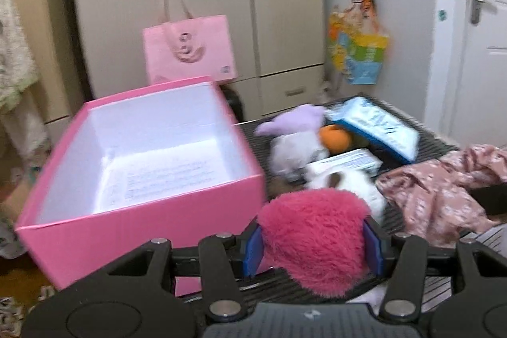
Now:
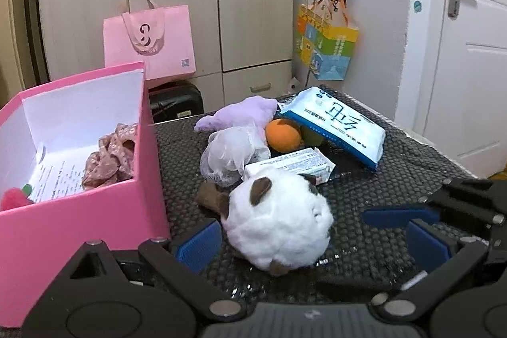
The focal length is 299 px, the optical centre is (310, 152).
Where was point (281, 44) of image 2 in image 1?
[313, 49]
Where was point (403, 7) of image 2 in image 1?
[429, 16]
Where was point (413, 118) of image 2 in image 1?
[440, 120]
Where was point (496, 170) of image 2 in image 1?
out of view
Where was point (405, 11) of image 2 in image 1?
[431, 20]
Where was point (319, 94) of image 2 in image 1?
[363, 104]
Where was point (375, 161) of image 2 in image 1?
[412, 159]
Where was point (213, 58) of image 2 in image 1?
[249, 64]
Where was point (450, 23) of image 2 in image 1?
[472, 29]
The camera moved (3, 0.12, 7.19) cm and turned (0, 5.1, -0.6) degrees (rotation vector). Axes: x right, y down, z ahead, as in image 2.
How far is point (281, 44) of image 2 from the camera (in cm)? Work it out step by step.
Match in image 1: (313, 49)
Lens distortion: too large to triangulate
Estimated depth ~ 127.9 cm
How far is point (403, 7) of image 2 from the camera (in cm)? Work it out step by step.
Match in image 1: (429, 16)
Lens distortion: too large to triangulate
Estimated depth ~ 74.1 cm
